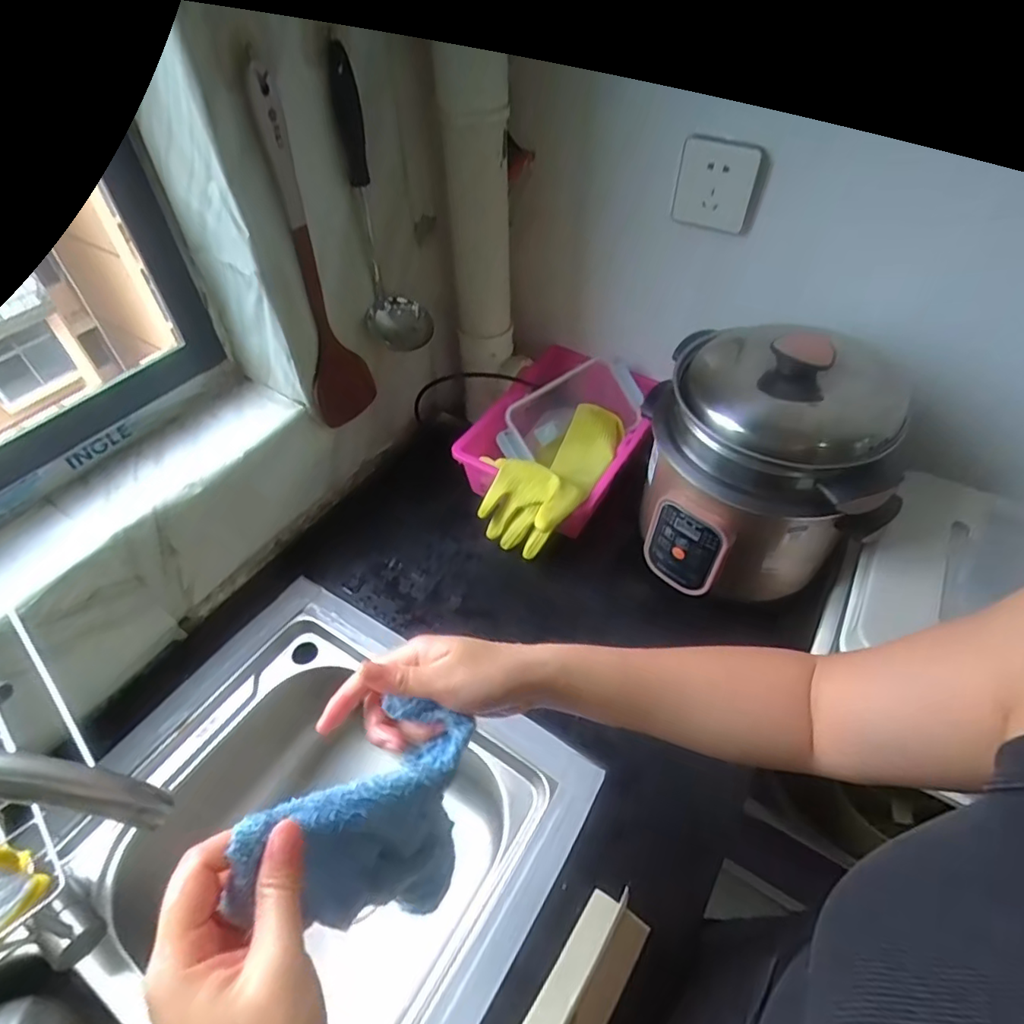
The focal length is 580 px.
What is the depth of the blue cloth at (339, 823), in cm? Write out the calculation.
Edge pixels: (226, 852), (454, 850)
Physical size ≈ 14.0 cm
Size in the image = √((454 − 226)² + (852 − 850)²) = 228 px
Depth = focal length × physical size / size in the image = 580 × 14.0 / 228 = 35.6 cm
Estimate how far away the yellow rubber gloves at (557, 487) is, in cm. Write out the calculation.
Edge pixels: (602, 407), (487, 539)
Physical size ≈ 23.3 cm
Size in the image = √((602 − 487)² + (539 − 407)²) = 175 px
Depth = focal length × physical size / size in the image = 580 × 23.3 / 175 = 77.2 cm
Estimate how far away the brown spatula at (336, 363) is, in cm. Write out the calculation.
Edge pixels: (246, 64), (362, 412)
Physical size ≈ 39.0 cm
Size in the image = √((362 − 246)² + (412 − 64)²) = 367 px
Depth = focal length × physical size / size in the image = 580 × 39.0 / 367 = 61.6 cm
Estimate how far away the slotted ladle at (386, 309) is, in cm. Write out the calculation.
Edge pixels: (327, 40), (425, 347)
Physical size ≈ 34.9 cm
Size in the image = √((425 − 327)² + (347 − 40)²) = 322 px
Depth = focal length × physical size / size in the image = 580 × 34.9 / 322 = 62.9 cm
